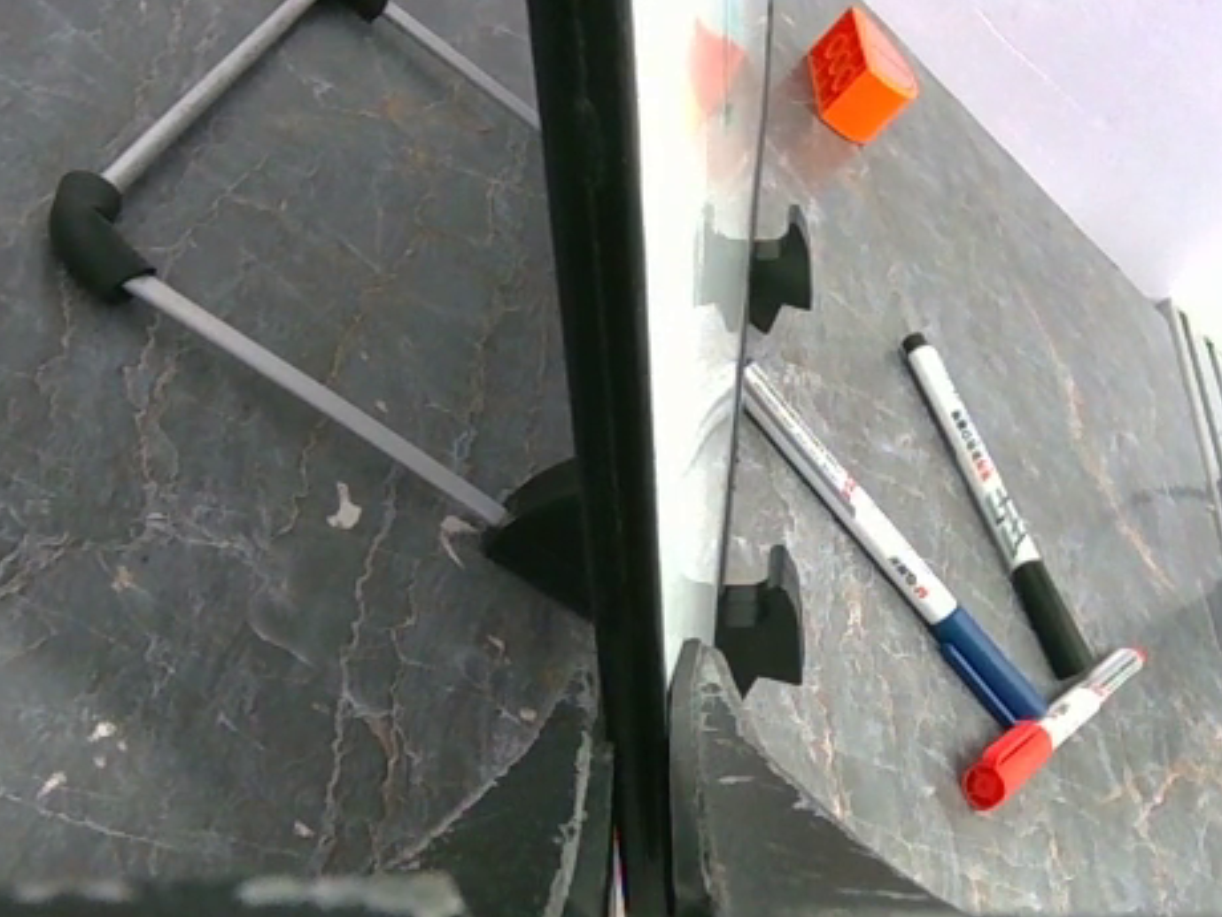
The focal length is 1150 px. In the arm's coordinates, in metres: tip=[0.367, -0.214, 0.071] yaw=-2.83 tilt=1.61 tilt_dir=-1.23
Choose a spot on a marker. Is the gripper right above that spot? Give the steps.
Marker: pixel (1069, 655)
Where the gripper would land: (419, 858)
Error right in the picture ~ 0.218 m
Error up in the picture ~ 0.137 m
Picture right, in the arm's axes = (cos(yaw), sin(yaw)) = (cos(-2.83), sin(-2.83)) = (-0.952, -0.307)
Picture up, in the arm's axes = (-sin(yaw), cos(yaw)) = (0.307, -0.952)
Move = error right * picture right + error up * picture up = 0.218 * (-0.952, -0.307) + 0.137 * (0.307, -0.952) = (-0.165, -0.197) m
Goal = tip + move = (0.367, -0.214) + (-0.165, -0.197) = (0.202, -0.411) m
Distance to move = sqrt((-0.165)**2 + (-0.197)**2) = 0.257 m
Lined up (within 0.02 m)? 0.257 >= 0.02, so no
